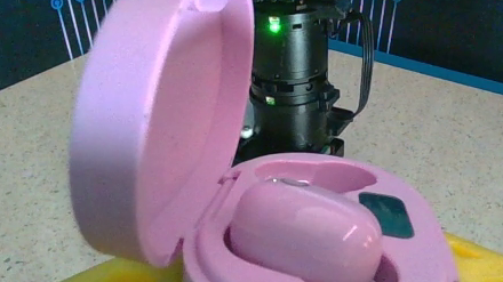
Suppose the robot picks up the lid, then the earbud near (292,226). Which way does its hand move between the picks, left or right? Right.
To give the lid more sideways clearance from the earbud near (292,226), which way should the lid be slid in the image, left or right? Left.
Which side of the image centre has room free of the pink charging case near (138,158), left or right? Right.
